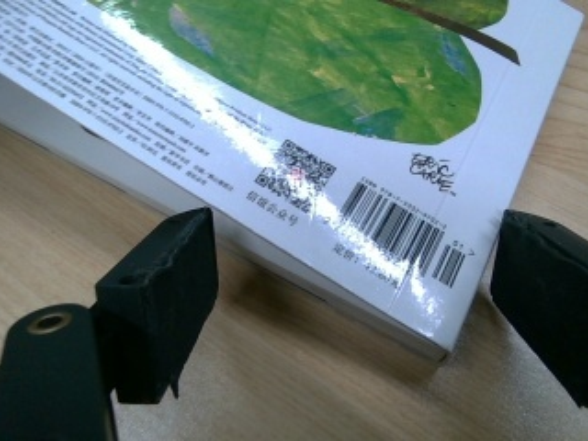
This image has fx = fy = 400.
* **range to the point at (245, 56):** 4.5 inches
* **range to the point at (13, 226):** 5.0 inches
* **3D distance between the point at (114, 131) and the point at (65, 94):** 0.7 inches
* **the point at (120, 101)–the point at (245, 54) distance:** 1.4 inches
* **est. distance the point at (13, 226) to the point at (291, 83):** 3.8 inches
